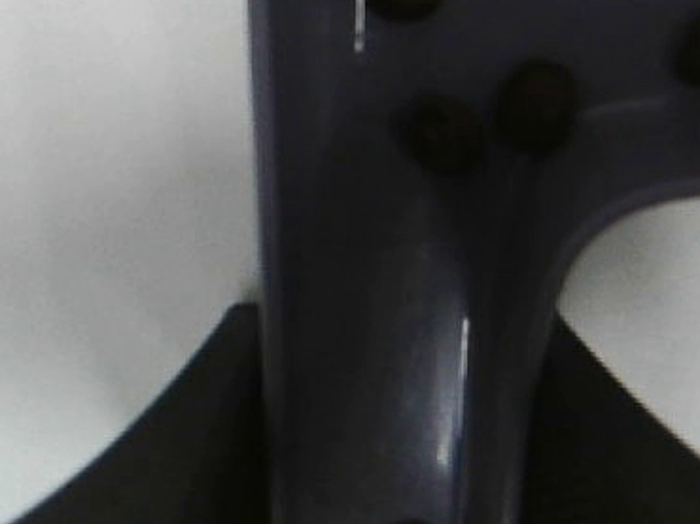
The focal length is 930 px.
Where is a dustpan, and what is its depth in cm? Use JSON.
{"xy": [392, 286], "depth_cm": 12.1}
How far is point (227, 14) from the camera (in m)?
0.110
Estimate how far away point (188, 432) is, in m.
0.086
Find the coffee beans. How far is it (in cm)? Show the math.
Location: (542, 104)
Endpoints: (525, 153), (547, 61)
Apparent size = √((547 - 525)² + (153 - 61)²) = 95 px
Actual size ≈ 1.2 cm
Depth = focal length · actual size / apparent size = 930 · 1.2 / 95 = 11.7 cm
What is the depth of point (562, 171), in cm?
11.9
